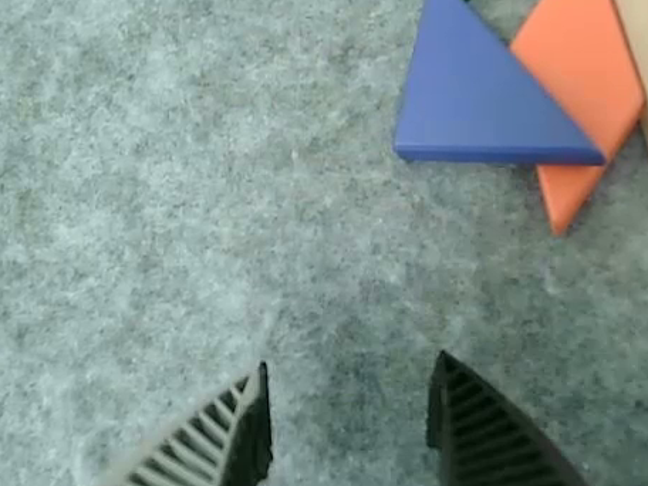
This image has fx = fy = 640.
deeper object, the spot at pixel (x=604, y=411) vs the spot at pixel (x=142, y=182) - The spot at pixel (x=142, y=182).
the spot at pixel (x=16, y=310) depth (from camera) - 0.165 m.
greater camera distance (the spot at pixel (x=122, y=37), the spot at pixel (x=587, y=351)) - The spot at pixel (x=122, y=37).
